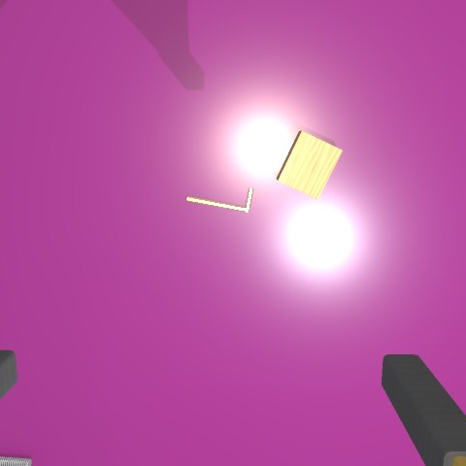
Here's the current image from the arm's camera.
am i left of the block
=> Yes.
Figure out the distance from the fingertips to the hex key. Use inches.
=> 9.2 inches.
From the tips of the fingers, how far forward along the approach axis is the block, in inches?
=> 8.6 inches.
Please report the up or down distance, in the wrist camera image, between the gripper's pointing line and the block. Use inches.
=> 1.3 inches up.
